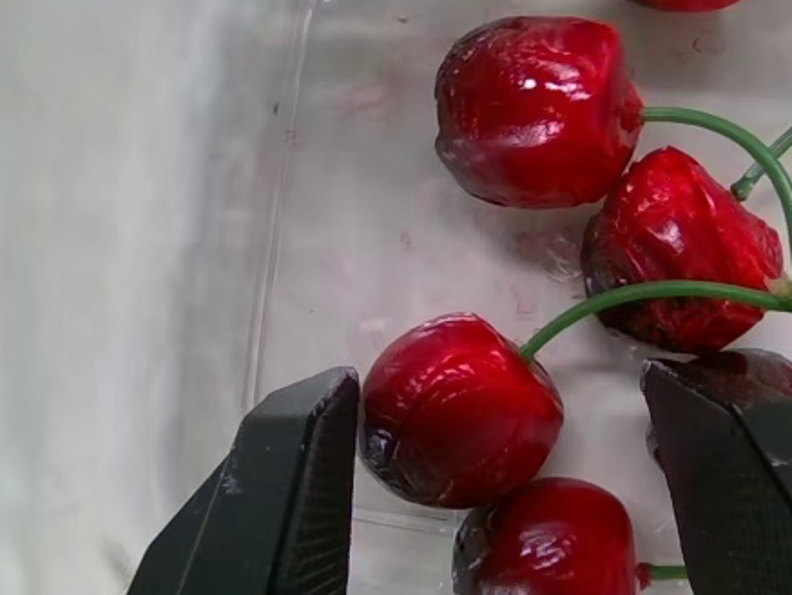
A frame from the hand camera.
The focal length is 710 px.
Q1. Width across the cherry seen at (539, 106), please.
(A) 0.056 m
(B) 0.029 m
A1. B

